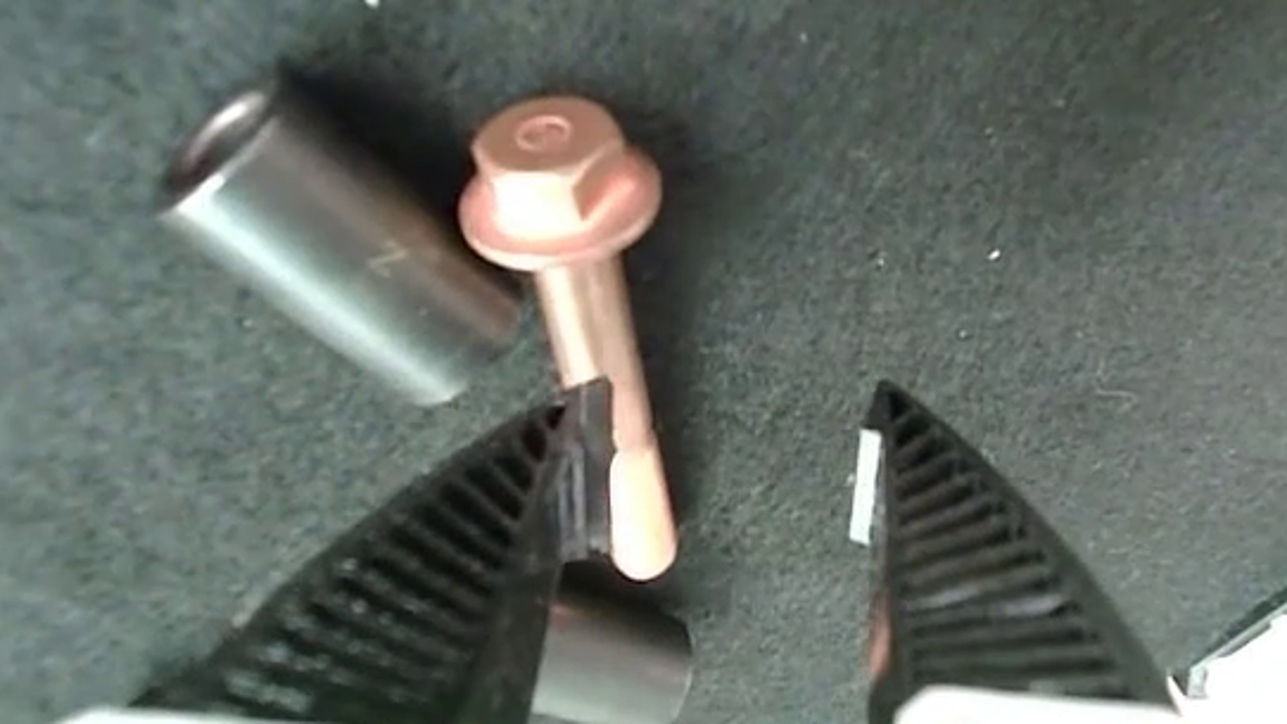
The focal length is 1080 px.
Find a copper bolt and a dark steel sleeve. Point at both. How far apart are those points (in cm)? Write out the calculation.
Copper bolt: at (552, 229), depth ≈ 11.7 cm
Dark steel sleeve: at (281, 200), depth ≈ 10.9 cm
Offset across the image ≈ 2.6 cm
Depth offset = 11.7 - 10.9 = 0.8 cm
Distance = √(offset across the image² + depth offset²) = √(2.6² + 0.8²) = 2.7 cm
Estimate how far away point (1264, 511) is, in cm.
19.6
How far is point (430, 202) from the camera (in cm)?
12.1
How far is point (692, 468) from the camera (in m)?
0.156
